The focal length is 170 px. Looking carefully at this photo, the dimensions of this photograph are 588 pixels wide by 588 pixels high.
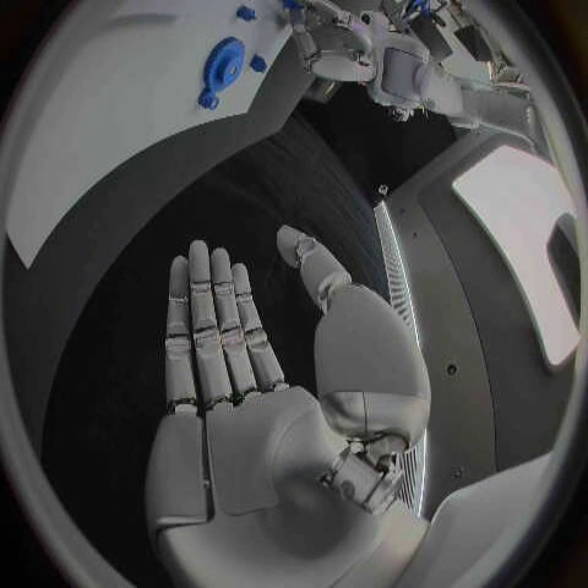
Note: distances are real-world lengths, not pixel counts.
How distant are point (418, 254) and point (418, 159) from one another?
1369 mm

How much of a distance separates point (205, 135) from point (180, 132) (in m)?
0.073

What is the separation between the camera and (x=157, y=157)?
0.488ft

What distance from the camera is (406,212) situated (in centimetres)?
211.2

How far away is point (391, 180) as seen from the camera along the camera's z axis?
2334 mm

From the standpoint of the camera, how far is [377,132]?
6.006ft

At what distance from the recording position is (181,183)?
0.838 feet

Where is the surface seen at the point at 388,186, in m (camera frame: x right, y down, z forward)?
(1.813, -1.544, 2.433)

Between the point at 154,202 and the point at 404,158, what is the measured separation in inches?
124.64

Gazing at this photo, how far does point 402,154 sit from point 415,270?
1543mm

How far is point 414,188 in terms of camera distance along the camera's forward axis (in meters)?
2.004

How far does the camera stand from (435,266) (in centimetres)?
150.0

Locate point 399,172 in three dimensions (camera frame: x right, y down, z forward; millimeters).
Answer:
(1893, -1652, 2148)

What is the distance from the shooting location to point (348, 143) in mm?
2116

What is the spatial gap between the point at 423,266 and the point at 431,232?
40.8 cm

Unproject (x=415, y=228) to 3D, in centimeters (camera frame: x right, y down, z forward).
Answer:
(181.5, -74.4, 188.2)

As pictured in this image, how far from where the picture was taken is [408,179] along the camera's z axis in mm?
2159

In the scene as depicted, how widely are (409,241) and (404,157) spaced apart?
117.3 cm
